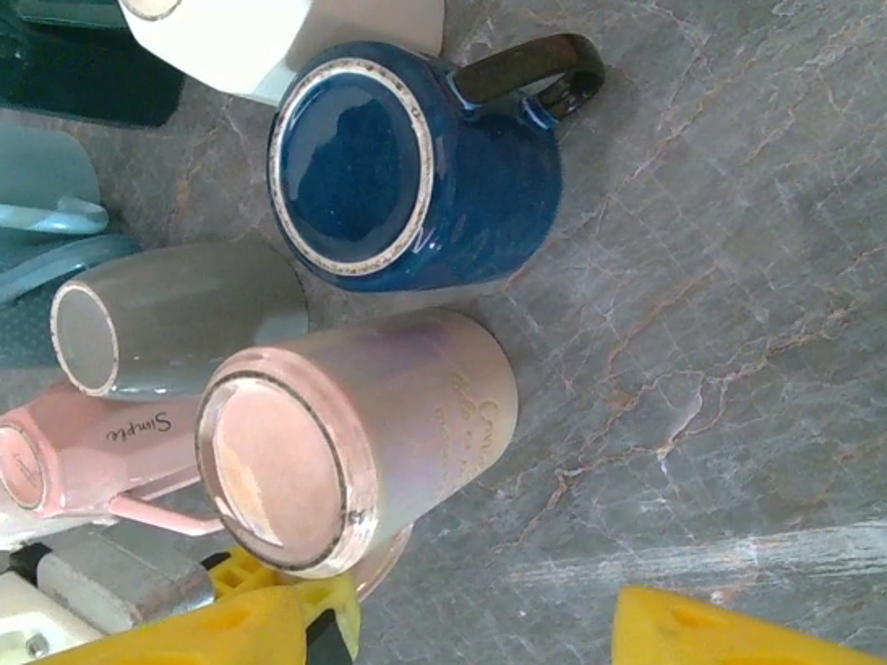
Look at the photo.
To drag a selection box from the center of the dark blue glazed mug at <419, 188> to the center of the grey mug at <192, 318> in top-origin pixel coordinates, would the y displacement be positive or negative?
Positive
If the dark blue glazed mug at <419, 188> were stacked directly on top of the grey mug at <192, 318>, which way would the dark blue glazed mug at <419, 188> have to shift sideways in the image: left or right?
Left
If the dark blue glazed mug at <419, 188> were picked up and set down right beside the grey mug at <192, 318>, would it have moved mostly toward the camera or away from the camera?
Away from the camera
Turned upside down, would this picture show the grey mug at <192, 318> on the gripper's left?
No
